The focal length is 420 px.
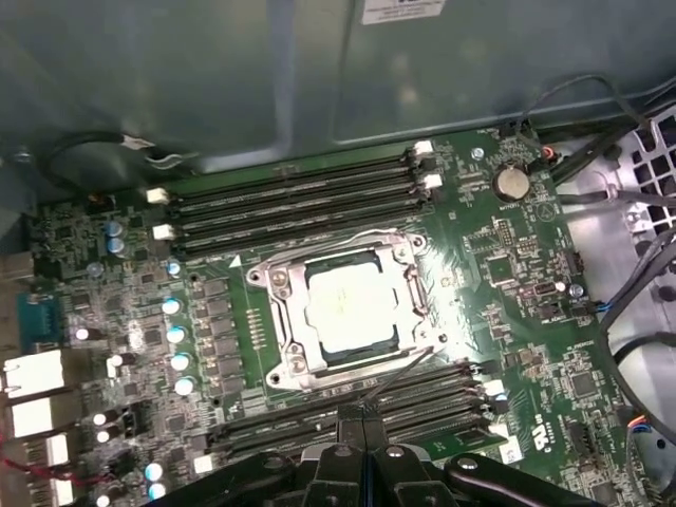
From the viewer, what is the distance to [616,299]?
21.8 centimetres

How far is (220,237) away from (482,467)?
17.4 cm

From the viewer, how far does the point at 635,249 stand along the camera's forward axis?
27.2 centimetres

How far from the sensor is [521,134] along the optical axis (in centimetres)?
24.6

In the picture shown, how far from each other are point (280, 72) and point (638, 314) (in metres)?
0.260

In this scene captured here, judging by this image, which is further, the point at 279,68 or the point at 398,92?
the point at 398,92

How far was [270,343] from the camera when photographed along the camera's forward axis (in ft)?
0.735

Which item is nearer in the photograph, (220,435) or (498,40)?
(498,40)

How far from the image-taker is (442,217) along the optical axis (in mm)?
247

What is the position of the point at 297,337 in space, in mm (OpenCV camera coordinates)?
(-20, 42, 220)

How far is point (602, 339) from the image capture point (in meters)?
0.231

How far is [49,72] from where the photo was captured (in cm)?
14.2

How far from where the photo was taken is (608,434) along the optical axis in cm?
23.4

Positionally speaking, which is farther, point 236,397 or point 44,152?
point 236,397

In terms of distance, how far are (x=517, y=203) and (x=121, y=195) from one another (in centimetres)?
23.0

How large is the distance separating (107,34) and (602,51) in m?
0.221

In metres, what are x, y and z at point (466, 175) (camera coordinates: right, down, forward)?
(0.079, -0.050, 0.254)
